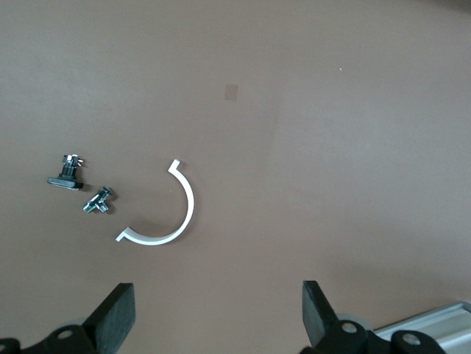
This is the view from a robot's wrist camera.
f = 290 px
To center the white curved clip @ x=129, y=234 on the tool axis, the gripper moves 20.2 cm left and 7.7 cm down.
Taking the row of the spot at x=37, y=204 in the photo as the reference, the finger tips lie below it.
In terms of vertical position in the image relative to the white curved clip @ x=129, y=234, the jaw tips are further down.
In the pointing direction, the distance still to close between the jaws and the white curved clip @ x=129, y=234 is 38.6 cm.
